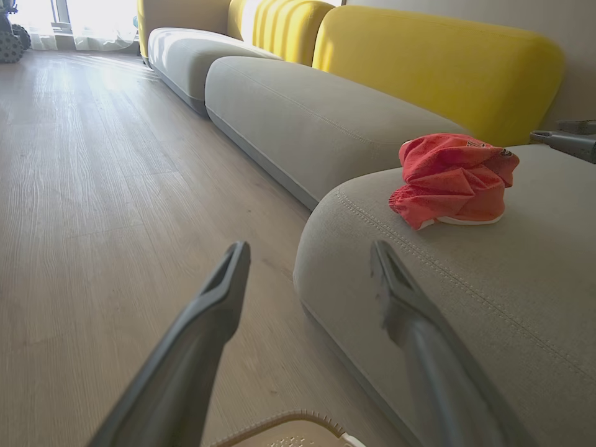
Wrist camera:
**How far away from the viewer does the spot at (177, 119) sit?
[A] 6765 millimetres
[B] 1703 millimetres
[C] 854 millimetres
[D] 3394 millimetres**
B

**How far away from the viewer does the floor located at (47, 187) sit?
[A] 484 millimetres
[B] 2053 millimetres
[C] 997 millimetres**
C

**How far away from the viewer does the spot at (147, 178) sit?
[A] 203 millimetres
[B] 359 millimetres
[C] 1122 millimetres
[D] 635 millimetres**
C

**How far away from the viewer does the spot at (455, 73) sit?
[A] 1070 millimetres
[B] 1725 millimetres**
A

**How far away from the viewer does the spot at (383, 138) sit?
[A] 761 millimetres
[B] 356 millimetres**
A

**How far away from the viewer does the spot at (310, 250) sit?
[A] 374 millimetres
[B] 262 millimetres
[C] 183 millimetres
[D] 536 millimetres**
D

**Distance of the spot at (190, 19) from the lens?
[A] 4628 millimetres
[B] 2433 millimetres**
B

